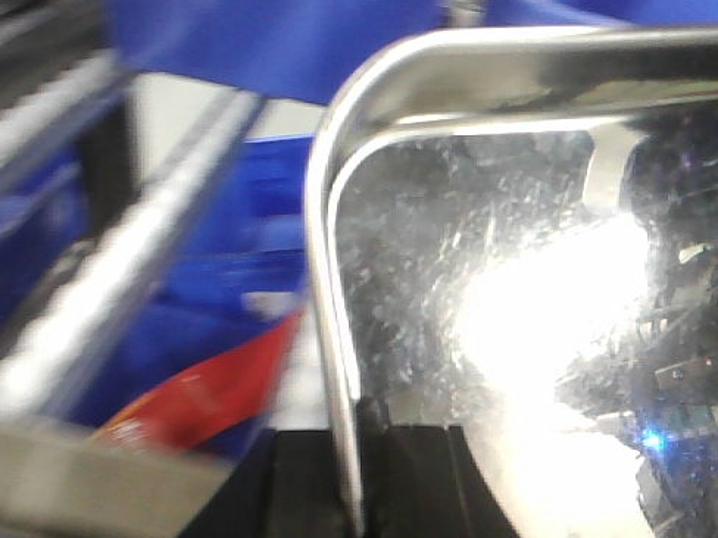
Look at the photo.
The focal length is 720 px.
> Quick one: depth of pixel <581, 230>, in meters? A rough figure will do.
0.17
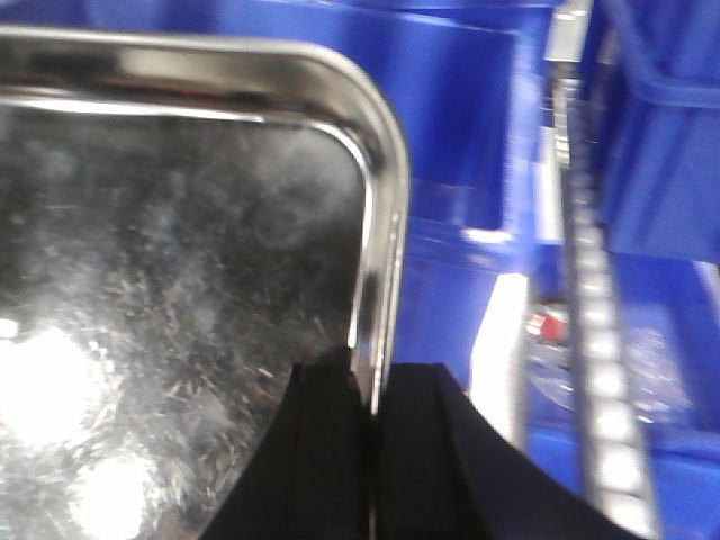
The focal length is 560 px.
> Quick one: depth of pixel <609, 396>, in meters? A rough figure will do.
0.41
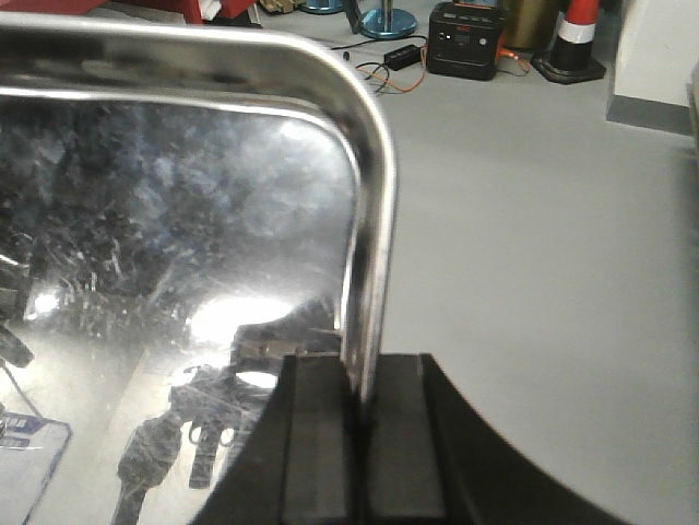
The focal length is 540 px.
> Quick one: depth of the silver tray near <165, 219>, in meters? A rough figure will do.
0.19
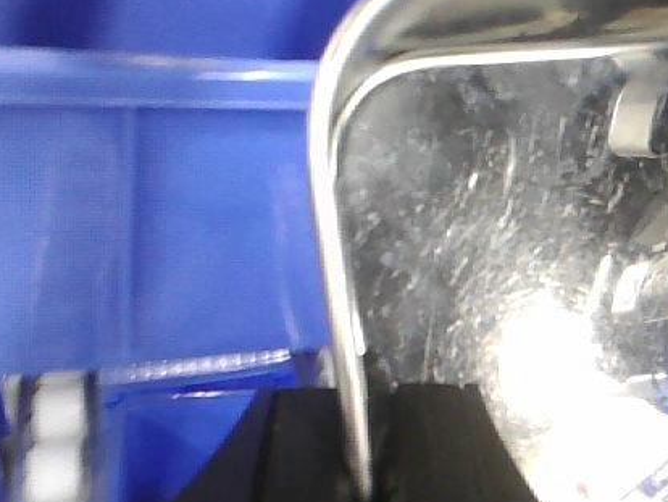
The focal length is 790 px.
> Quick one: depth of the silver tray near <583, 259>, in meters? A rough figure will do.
0.16
